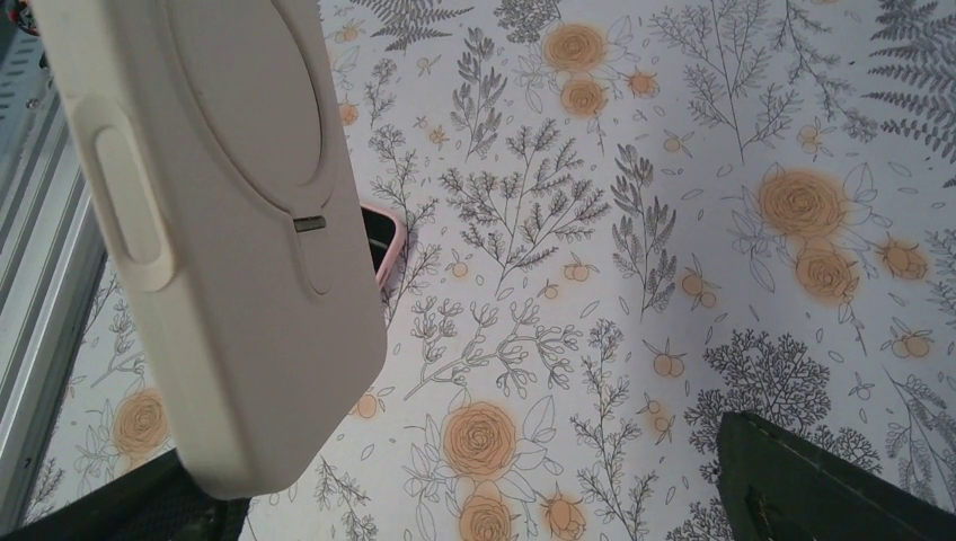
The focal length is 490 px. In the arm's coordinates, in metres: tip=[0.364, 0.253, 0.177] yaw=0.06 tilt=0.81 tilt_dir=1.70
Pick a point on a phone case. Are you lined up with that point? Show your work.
Phone case: at (226, 225)
Where the gripper would land if lowered straight down: (518, 453)
Gap right in the picture ≈ -0.040 m
Gap up in the picture ≈ 0.033 m
Picture right, in the arm's axes = (cos(yaw), sin(yaw)) = (cos(0.06), sin(0.06)) = (0.998, 0.060)
Picture up, in the arm's axes = (-sin(yaw), cos(yaw)) = (-0.060, 0.998)
Move = gap right · picture right + gap up · picture up = -0.040 · (0.998, 0.060) + 0.033 · (-0.060, 0.998) = (-0.042, 0.031) m
Target = tip + move = (0.364, 0.253) + (-0.042, 0.031) = (0.322, 0.284) m
Length of the move = √((-0.042)² + 0.031²) = 0.052 m
Lined up (within 0.02 m)? 0.052 ≥ 0.02, so no
